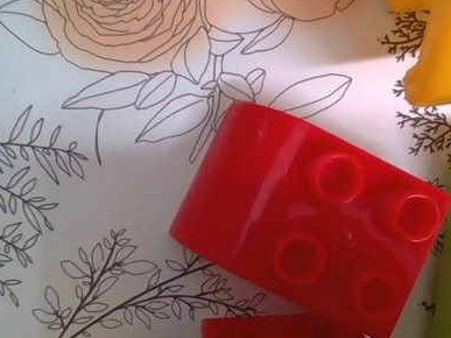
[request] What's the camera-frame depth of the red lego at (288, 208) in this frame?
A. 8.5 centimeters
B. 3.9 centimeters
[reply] A. 8.5 centimeters
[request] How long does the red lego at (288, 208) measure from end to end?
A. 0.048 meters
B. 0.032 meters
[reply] A. 0.048 meters
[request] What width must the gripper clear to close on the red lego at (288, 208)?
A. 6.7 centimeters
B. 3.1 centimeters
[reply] B. 3.1 centimeters
